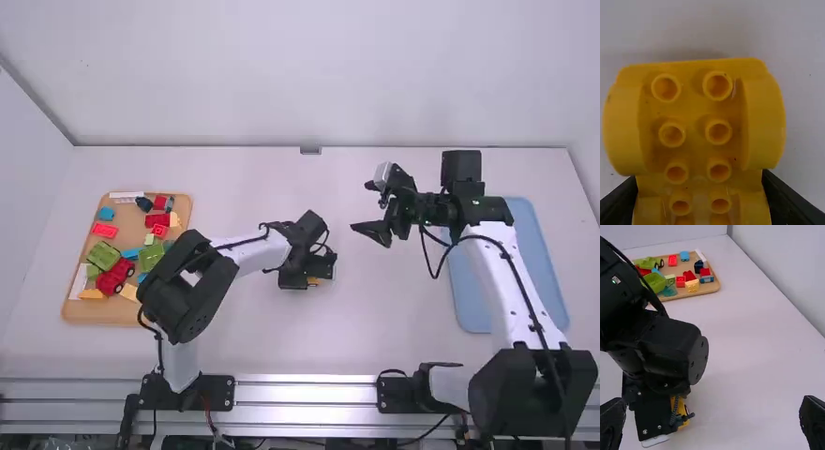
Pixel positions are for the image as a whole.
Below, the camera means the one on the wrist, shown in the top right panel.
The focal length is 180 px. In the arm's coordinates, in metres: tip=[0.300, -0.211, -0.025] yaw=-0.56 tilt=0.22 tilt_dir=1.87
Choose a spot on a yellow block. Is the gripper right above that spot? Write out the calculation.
Yellow block: pixel (694, 107)
Going straight down, the gripper lands at: (701, 180)
Error right in the picture ≈ 0.002 m
Error up in the picture ≈ 0.045 m
Picture right, in the arm's axes = (cos(yaw), sin(yaw)) = (cos(-0.56), sin(-0.56)) = (0.847, -0.531)
Picture up, in the arm's axes = (-sin(yaw), cos(yaw)) = (0.531, 0.847)
Move = error right × picture right + error up × picture up = 0.002 × (0.847, -0.531) + 0.045 × (0.531, 0.847) = (0.026, 0.037) m
New position = tip + move = (0.300, -0.211) + (0.026, 0.037) = (0.326, -0.174) m
Length of the move = √(0.026² + 0.037²) = 0.045 m
Lined up (within 0.02 m)? 0.045 ≥ 0.02, so no
